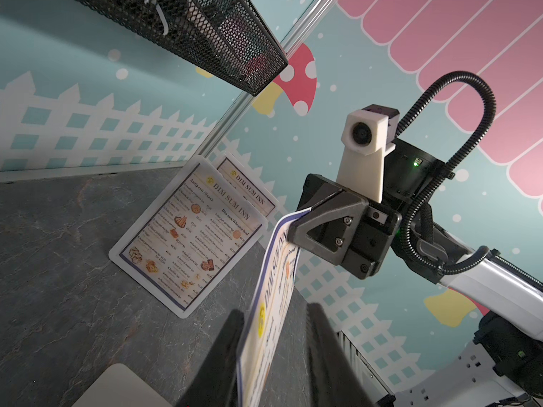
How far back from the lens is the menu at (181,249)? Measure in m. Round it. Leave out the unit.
0.41

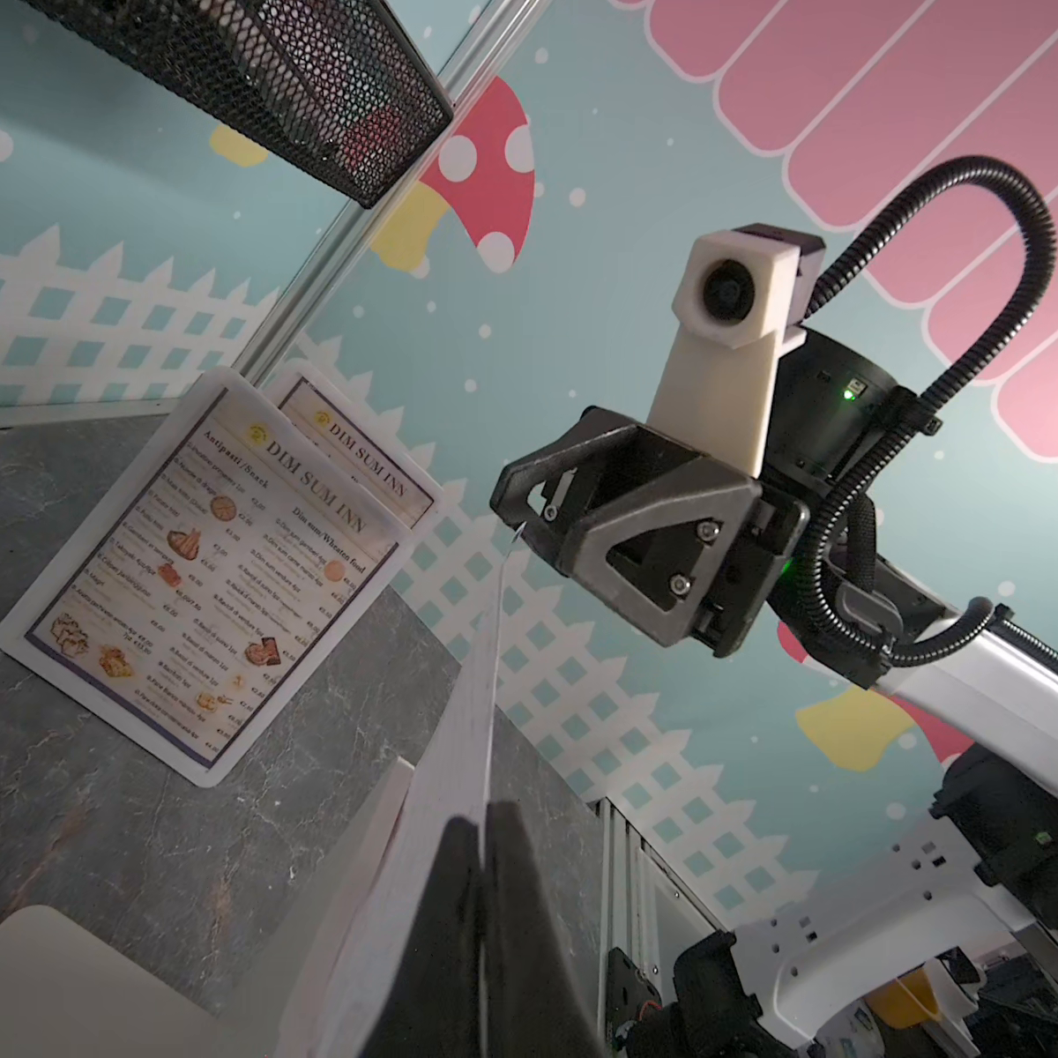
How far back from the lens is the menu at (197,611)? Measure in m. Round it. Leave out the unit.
0.39

